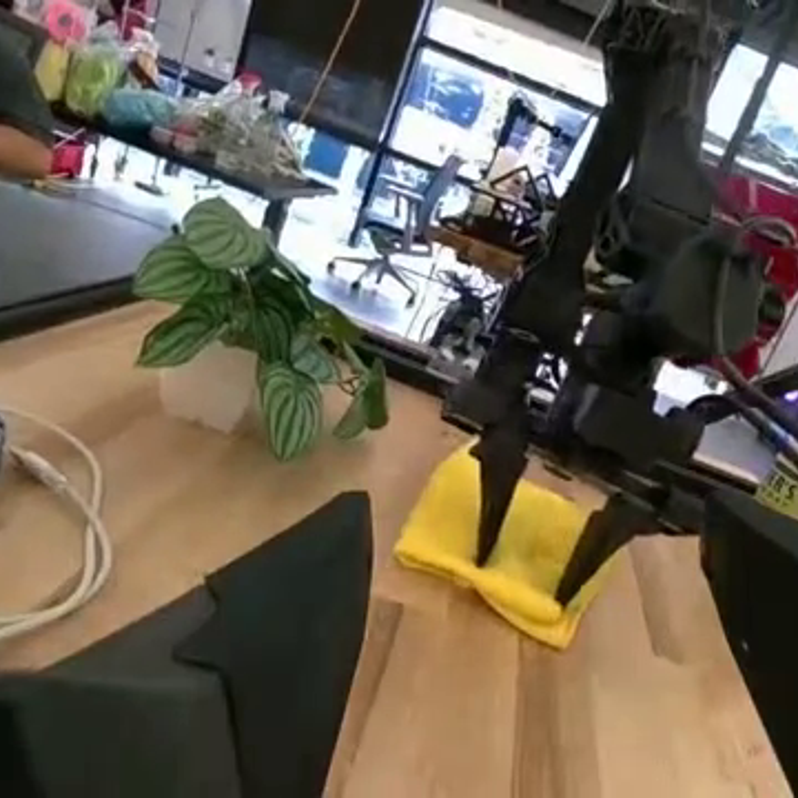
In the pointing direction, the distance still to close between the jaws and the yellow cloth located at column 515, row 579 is 25.5cm.
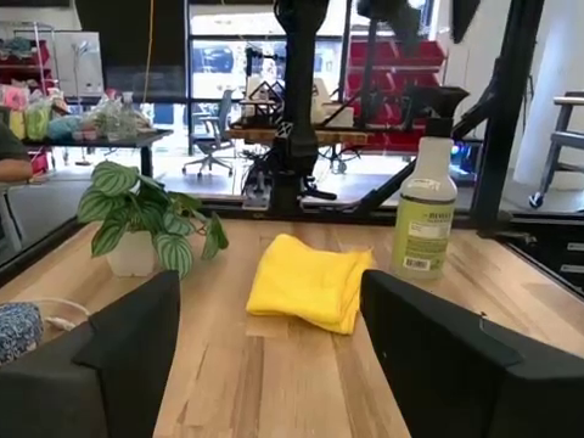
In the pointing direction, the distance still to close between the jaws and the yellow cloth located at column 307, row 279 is 31.5cm.
